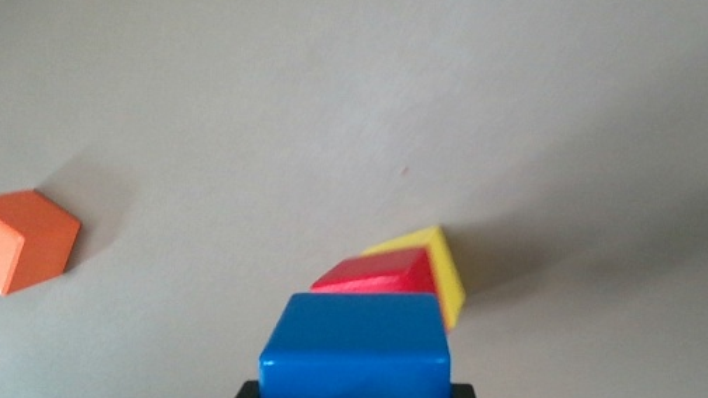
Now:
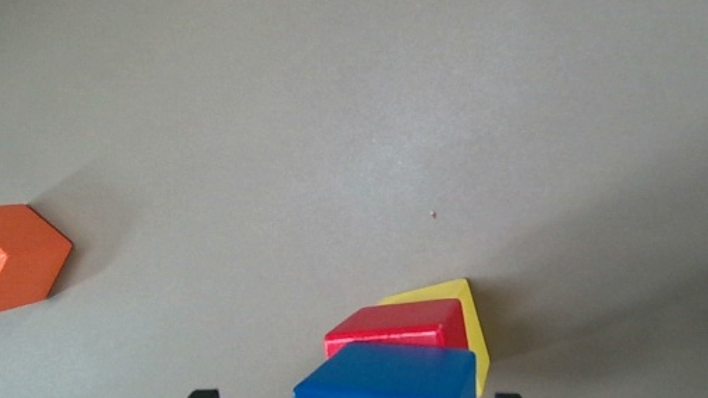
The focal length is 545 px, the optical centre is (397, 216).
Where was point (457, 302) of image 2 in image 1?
[424, 249]
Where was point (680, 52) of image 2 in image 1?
[618, 3]
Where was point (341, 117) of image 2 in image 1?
[313, 86]
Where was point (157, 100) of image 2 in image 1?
[142, 83]
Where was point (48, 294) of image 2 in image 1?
[64, 270]
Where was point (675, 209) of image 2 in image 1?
[620, 149]
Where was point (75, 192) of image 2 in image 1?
[76, 175]
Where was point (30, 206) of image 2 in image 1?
[37, 191]
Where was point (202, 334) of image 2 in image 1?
[208, 294]
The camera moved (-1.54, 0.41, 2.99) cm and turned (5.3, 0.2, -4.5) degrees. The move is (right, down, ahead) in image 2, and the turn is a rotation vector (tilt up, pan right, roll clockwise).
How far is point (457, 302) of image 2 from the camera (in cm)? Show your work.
Same point in image 1: (424, 249)
Lens distortion: small
Without the rotation = (424, 249) rotated by (-5.3, -0.2, 4.5) degrees = (418, 302)
Shift in x = 418 - 457 = -39 px
Pixels from centre = 418 - 397 = 21 px
Depth = (focal length * move right - pixels from centre * move ahead) / shift = (545 * (-1.54) - 21 * 2.99) / (-39) = (-839.3 - 62.79) / (-39) = -902.09 / (-39) = 23.1 cm
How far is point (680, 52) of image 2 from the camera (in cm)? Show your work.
Same point in image 1: (618, 3)
Lens distortion: small
Without the rotation = (618, 3) rotated by (-5.3, -0.2, 4.5) degrees = (623, 77)
Shift in x = 623 - 680 = -57 px
Pixels from centre = 623 - 397 = 226 px
Depth = (focal length * move right - pixels from centre * move ahead) / shift = (545 * (-1.54) - 226 * 2.99) / (-57) = (-839.3 - 675.74) / (-57) = -1515.04 / (-57) = 26.6 cm
